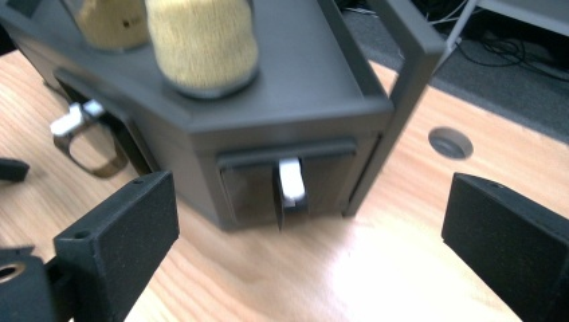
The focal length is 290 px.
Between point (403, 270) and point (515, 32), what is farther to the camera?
point (515, 32)

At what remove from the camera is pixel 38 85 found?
34.9cm

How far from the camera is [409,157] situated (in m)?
0.302

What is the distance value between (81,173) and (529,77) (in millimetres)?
2151

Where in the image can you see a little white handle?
(291, 181)

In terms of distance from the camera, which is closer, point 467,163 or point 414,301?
point 414,301

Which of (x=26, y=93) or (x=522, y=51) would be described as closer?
(x=26, y=93)

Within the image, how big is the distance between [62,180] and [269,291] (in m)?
0.220

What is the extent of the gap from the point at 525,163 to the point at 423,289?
199 millimetres

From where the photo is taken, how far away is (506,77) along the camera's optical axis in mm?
1635

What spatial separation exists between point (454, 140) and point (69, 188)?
15.46 inches

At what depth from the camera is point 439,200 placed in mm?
270

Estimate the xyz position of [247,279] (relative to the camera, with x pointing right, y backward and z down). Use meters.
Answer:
(-0.026, -0.212, 0.087)

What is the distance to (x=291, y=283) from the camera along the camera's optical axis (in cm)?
21.3

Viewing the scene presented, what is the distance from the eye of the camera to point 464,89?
5.071 feet

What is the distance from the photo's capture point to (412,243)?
0.240 metres

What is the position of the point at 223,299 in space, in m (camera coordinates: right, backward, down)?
(-0.042, -0.202, 0.097)

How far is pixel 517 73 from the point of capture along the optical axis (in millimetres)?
1664
